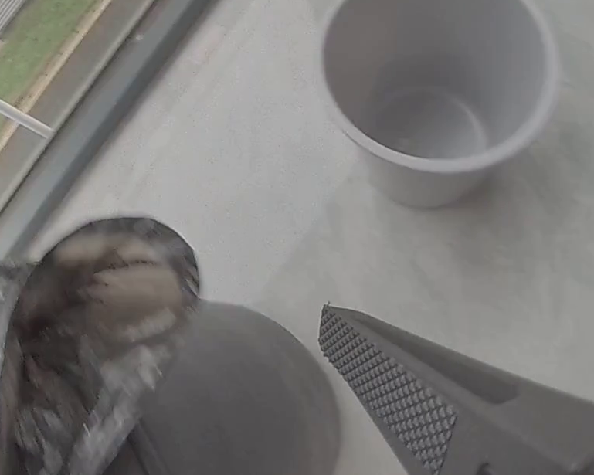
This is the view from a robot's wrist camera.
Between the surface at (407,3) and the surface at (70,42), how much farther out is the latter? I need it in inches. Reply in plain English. Relative to the camera, the surface at (70,42) is deeper than the surface at (407,3) by 6.2 inches.
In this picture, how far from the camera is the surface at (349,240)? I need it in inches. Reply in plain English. The distance from the camera to the surface at (349,240) is 23.2 inches.
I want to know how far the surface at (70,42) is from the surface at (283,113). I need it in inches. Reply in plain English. The Euclidean distance from the surface at (70,42) to the surface at (283,113) measures 16.0 inches.
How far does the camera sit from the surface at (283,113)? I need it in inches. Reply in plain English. Measured from the camera, the surface at (283,113) is 25.3 inches away.
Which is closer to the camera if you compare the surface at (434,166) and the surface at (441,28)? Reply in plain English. Checking the surface at (434,166) against the surface at (441,28), the one with less depth is the surface at (434,166).
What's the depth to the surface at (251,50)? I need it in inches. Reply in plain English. The surface at (251,50) is at a depth of 26.5 inches.
